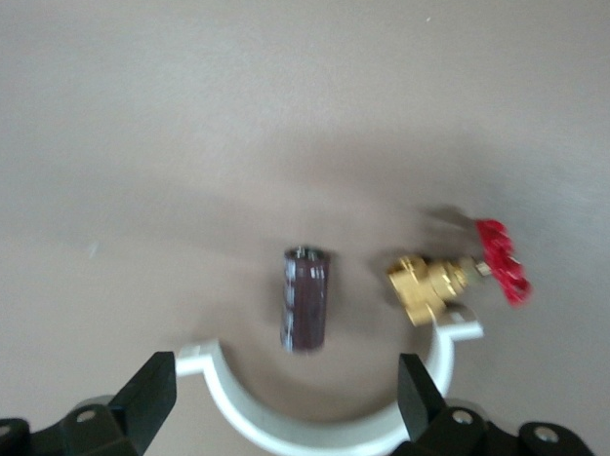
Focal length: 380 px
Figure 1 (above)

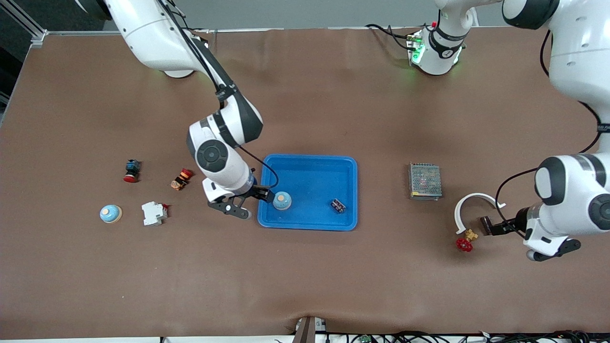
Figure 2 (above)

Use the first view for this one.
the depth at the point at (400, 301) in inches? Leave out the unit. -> 9
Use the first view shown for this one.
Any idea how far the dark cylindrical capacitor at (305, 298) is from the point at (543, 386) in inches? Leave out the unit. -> 7
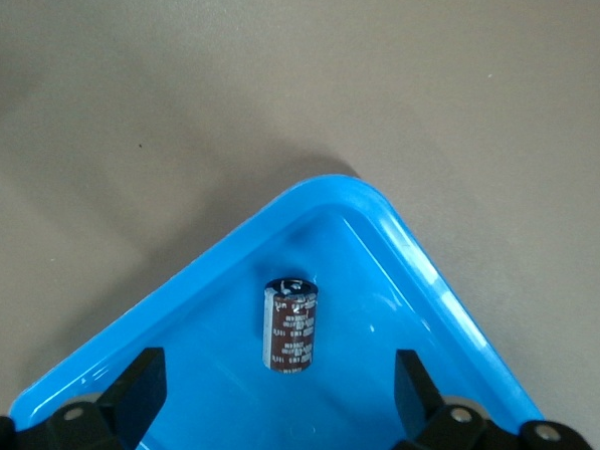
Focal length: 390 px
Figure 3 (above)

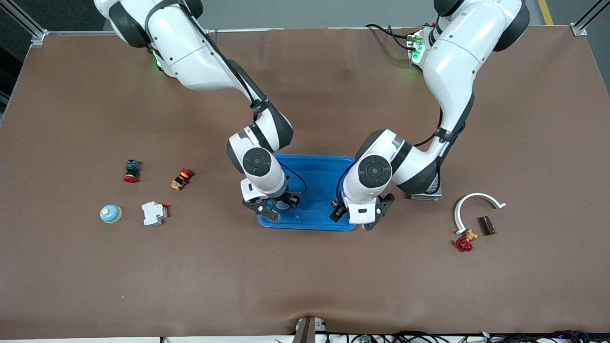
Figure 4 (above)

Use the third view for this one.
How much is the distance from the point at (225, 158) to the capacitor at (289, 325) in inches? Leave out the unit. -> 4
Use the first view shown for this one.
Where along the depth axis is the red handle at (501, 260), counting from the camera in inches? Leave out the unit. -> 8
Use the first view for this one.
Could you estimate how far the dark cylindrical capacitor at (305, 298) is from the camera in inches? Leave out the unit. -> 9
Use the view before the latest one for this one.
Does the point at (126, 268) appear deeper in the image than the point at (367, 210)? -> Yes.
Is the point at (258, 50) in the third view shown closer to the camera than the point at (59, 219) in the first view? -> Yes.
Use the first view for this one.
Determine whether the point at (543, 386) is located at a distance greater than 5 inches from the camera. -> Yes.
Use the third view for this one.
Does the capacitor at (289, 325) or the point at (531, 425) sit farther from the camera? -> capacitor at (289, 325)
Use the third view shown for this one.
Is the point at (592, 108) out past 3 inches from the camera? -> Yes.
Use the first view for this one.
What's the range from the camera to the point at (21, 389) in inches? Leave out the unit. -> 12
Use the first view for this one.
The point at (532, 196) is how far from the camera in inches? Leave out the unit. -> 9
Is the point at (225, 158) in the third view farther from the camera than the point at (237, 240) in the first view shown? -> No.
